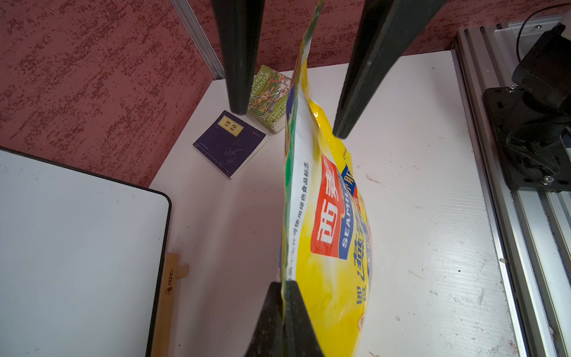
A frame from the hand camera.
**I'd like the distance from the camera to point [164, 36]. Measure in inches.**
That's 22.4 inches.

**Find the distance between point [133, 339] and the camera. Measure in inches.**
Point [133, 339] sits about 10.8 inches away.

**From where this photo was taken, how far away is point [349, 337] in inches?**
Looks like 6.0 inches.

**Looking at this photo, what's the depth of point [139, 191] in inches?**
Maybe 14.8 inches.

